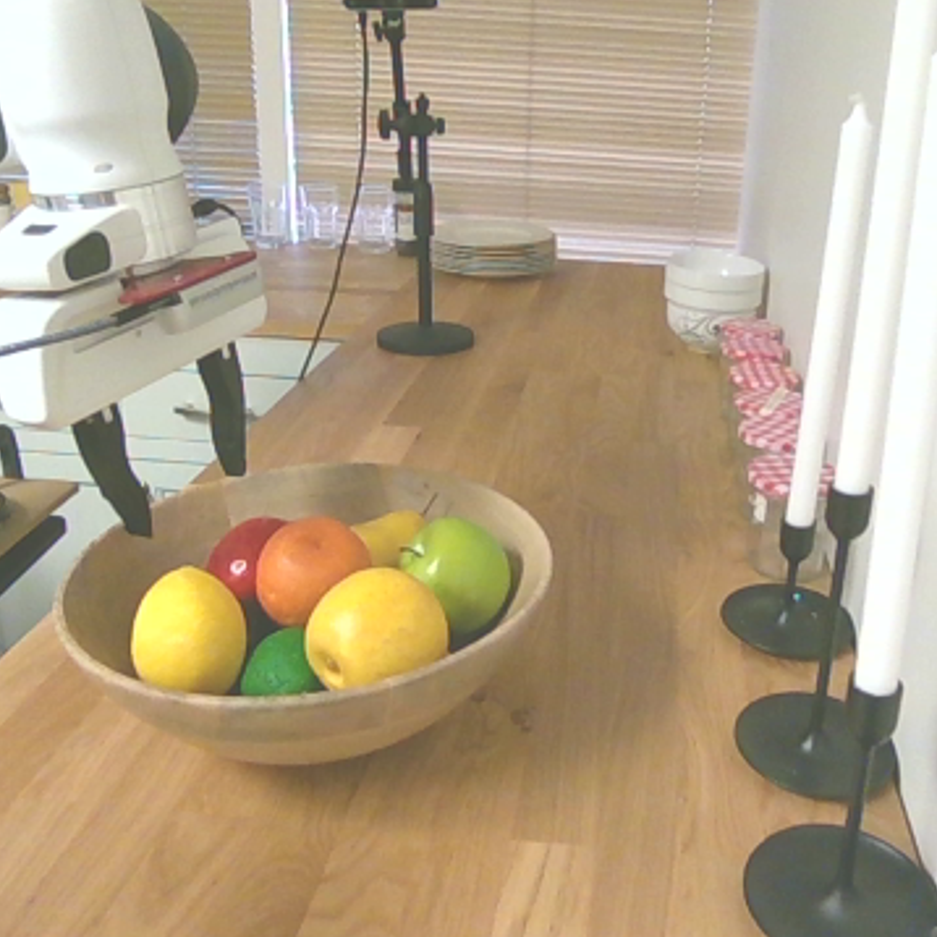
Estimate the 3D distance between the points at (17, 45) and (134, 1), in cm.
6.9
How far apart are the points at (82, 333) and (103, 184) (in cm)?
9.0
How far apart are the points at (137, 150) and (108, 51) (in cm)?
5.6
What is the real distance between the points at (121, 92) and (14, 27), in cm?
6.1
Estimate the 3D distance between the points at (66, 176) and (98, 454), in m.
0.17
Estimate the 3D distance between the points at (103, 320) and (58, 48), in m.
0.16
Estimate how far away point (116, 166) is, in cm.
58.8
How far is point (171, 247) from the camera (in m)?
0.62
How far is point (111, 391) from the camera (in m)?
0.62
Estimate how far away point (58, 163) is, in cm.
58.3
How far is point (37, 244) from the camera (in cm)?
56.5
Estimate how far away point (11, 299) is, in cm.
57.0
